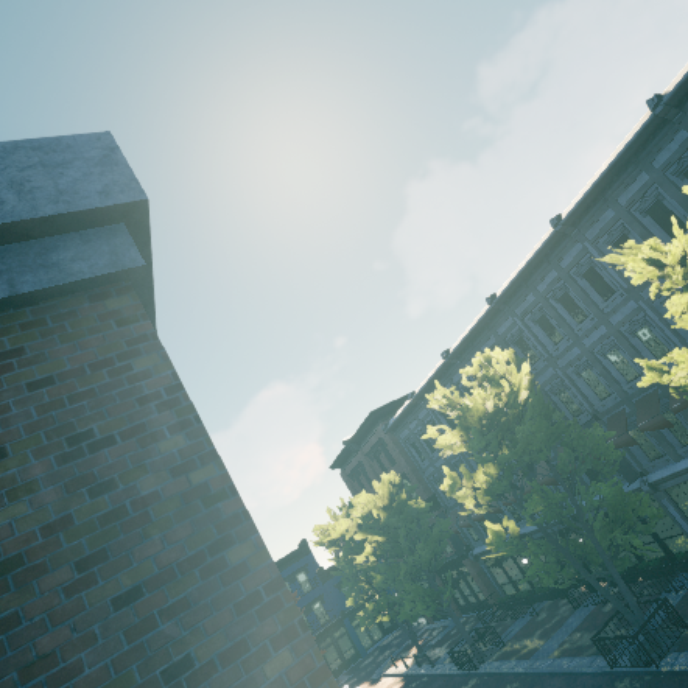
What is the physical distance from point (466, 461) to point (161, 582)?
28982 mm

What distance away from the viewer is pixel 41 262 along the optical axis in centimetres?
286

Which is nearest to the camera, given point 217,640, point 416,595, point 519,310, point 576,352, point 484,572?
point 217,640

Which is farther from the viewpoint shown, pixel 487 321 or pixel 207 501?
pixel 487 321

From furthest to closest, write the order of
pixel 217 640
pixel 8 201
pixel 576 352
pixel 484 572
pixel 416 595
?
pixel 484 572 → pixel 416 595 → pixel 576 352 → pixel 8 201 → pixel 217 640

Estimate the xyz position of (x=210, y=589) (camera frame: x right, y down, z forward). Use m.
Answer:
(-0.60, 1.13, 2.29)

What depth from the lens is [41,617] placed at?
2.08 meters

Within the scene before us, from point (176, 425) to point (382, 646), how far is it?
49.3 metres

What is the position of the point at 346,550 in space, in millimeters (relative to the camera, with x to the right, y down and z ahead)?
(275, 14181, 33905)

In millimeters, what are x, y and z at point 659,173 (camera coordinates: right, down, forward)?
(10372, -5566, 15954)

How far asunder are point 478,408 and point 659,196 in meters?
9.32

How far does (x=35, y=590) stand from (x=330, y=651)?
4897 cm

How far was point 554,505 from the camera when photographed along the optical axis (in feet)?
53.8

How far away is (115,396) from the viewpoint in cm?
267

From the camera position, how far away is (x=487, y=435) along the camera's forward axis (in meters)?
16.9

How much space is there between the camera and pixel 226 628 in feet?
7.30

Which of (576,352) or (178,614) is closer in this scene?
(178,614)

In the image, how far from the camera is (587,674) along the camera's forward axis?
55.0 feet

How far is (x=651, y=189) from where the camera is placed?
16.5 metres

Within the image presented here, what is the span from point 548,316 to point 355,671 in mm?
35740

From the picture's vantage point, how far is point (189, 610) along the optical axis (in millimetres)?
2224

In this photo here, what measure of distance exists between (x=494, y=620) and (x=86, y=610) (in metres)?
33.1
